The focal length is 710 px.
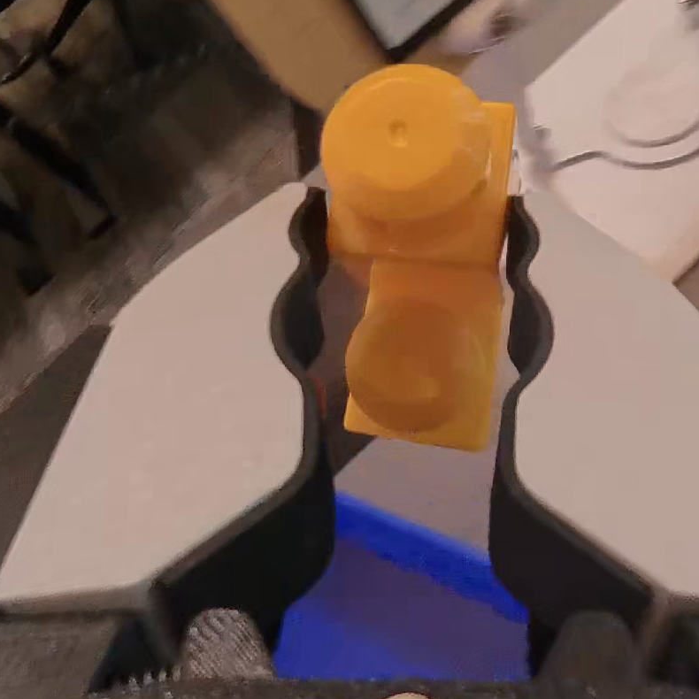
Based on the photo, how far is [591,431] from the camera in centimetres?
7.8

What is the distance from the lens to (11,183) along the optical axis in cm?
210.6

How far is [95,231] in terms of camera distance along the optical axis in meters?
1.796

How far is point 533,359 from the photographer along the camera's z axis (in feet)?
0.305

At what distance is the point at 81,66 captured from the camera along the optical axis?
222.6 centimetres

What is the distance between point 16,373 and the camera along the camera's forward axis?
1726 millimetres
